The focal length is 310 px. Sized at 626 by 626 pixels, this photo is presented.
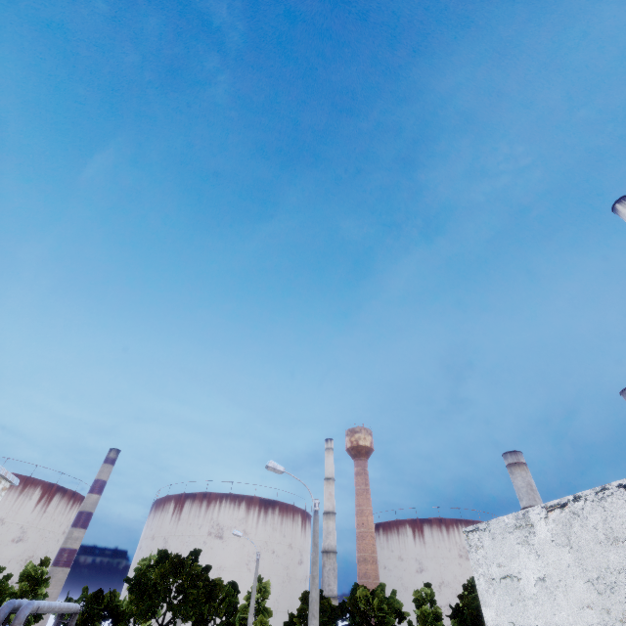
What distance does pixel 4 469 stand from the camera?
2002cm

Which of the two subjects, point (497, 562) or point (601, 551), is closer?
point (601, 551)

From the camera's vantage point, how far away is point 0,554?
78.5 m

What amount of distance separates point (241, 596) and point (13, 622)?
80993 millimetres

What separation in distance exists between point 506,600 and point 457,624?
39.0 metres

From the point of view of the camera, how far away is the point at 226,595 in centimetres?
3684

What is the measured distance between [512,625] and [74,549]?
102624mm

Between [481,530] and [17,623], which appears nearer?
[481,530]

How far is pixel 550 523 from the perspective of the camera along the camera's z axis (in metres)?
9.30

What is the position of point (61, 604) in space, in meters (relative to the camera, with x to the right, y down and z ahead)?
(-18.27, 21.18, 22.70)

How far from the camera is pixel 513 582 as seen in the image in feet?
32.9

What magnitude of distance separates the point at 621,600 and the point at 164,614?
4181 centimetres

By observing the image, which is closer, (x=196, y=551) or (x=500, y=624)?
(x=500, y=624)

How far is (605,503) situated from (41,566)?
4784cm

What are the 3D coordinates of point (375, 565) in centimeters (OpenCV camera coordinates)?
(1301, 5296, 6556)

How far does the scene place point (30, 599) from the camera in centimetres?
3097

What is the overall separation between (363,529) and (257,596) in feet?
135

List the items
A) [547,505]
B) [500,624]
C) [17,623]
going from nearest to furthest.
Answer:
[547,505], [500,624], [17,623]

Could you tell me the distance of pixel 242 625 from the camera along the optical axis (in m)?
34.7

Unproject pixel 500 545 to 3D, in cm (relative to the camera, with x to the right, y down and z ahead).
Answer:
(642, 796, 1073)

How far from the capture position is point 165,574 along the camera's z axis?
111 ft

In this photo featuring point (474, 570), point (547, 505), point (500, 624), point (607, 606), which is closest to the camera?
point (607, 606)

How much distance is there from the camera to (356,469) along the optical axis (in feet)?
261
